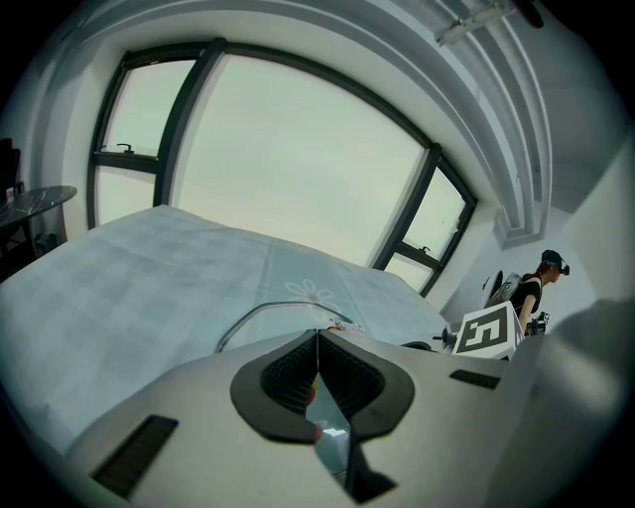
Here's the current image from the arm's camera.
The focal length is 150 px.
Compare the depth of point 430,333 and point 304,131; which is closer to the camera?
Point 430,333, it seems.
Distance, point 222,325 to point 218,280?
12.3 centimeters
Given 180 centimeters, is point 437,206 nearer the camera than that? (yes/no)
yes
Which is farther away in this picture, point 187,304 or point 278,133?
Point 278,133 is farther.
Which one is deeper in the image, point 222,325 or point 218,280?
It's point 218,280.
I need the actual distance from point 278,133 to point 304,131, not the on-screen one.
About 15.4 centimeters.
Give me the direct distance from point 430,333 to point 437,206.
That's roughly 119.5 centimeters.
